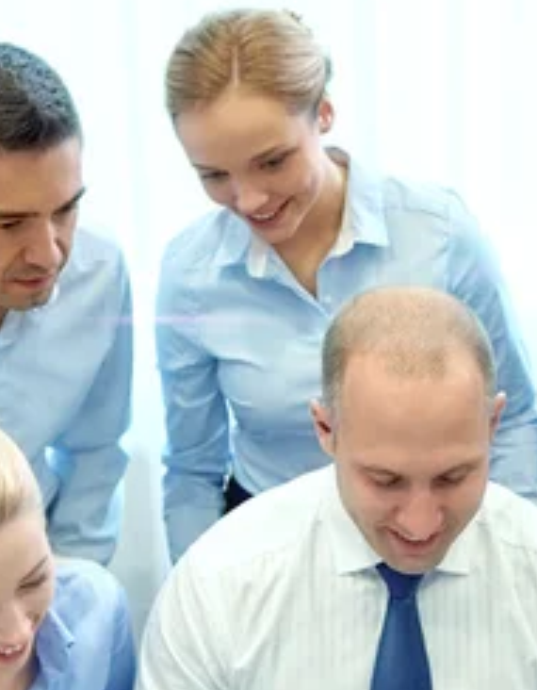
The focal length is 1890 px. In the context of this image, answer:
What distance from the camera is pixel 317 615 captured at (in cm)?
185

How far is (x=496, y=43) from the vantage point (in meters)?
3.04

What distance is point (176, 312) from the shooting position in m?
2.47

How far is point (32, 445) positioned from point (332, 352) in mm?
684

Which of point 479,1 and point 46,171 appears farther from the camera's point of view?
point 479,1

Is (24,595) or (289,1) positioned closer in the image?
(24,595)

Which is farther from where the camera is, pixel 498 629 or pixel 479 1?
pixel 479 1

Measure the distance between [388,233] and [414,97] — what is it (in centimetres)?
74

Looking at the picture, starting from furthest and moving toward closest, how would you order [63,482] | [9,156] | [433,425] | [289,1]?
1. [289,1]
2. [63,482]
3. [9,156]
4. [433,425]

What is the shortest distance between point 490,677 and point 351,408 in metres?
0.31

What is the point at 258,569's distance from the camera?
1872mm

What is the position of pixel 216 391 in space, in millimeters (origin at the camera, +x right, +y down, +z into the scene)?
(-69, 62, 2527)

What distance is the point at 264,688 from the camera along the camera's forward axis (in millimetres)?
1839

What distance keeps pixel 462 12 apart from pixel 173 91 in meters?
0.95

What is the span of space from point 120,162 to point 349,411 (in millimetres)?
1425

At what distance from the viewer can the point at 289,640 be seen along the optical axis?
185cm

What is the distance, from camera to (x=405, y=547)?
5.86 feet

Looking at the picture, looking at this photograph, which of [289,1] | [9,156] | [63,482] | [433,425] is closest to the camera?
[433,425]

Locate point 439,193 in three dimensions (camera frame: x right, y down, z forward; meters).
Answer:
(0.22, -0.19, 2.43)

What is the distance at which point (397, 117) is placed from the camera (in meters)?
3.08

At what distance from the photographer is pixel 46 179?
2.10 meters

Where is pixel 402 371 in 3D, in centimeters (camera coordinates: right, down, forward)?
(12, 2, 173)

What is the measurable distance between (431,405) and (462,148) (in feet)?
4.67
